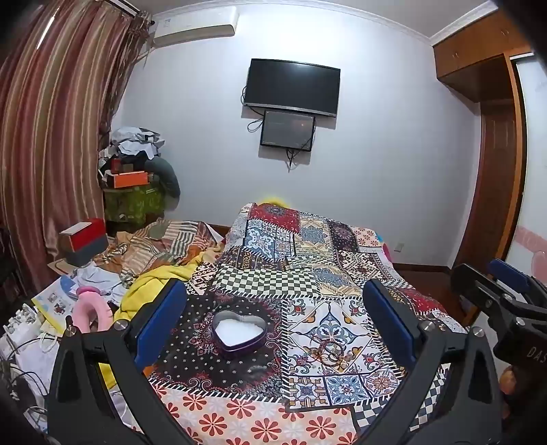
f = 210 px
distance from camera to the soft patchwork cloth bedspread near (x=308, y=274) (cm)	56.6
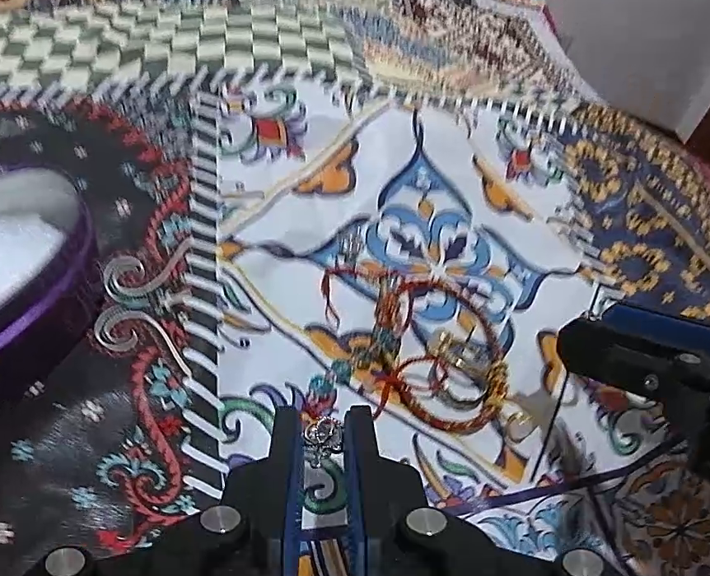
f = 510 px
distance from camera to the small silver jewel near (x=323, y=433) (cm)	15.3
